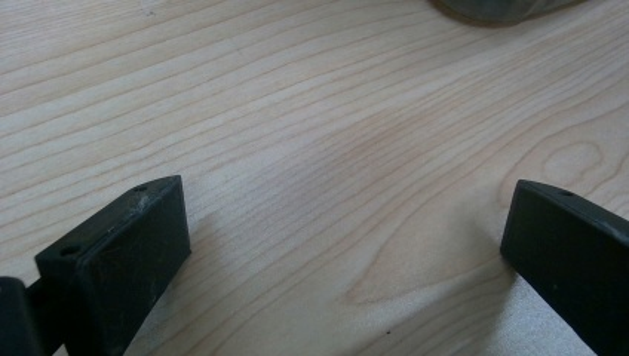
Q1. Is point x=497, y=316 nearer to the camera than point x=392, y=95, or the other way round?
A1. point x=497, y=316

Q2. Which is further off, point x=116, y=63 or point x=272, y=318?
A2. point x=116, y=63

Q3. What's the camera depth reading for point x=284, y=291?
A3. roughly 9.2 cm

